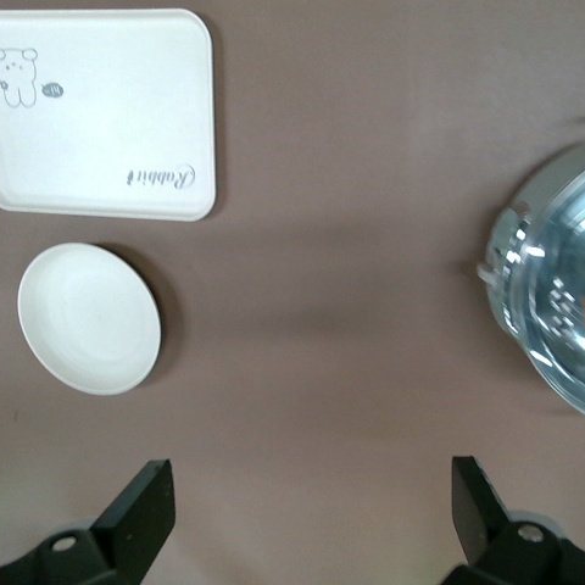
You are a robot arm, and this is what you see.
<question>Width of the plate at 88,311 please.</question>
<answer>about 19.8 cm</answer>
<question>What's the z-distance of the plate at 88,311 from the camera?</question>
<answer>about 61.0 cm</answer>
